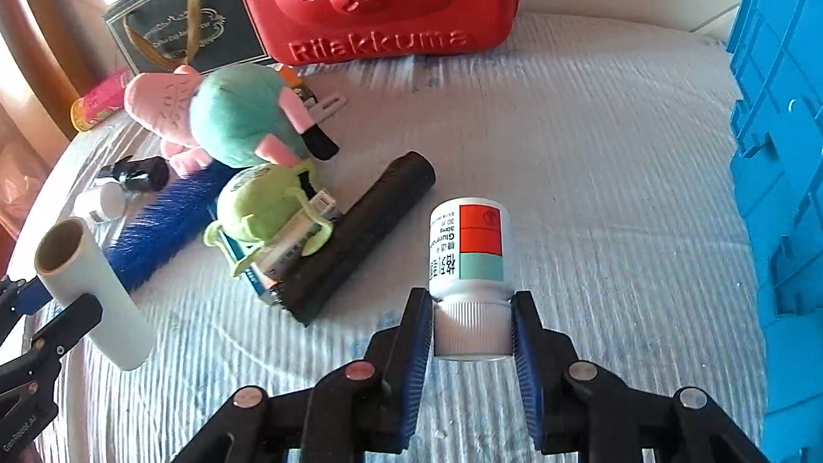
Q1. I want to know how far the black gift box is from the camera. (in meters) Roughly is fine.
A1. About 0.38 meters.

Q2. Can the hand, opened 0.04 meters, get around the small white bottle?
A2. Yes.

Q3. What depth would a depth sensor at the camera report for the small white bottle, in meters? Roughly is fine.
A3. About 0.11 meters.

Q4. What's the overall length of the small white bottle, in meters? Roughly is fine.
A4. About 0.05 meters.

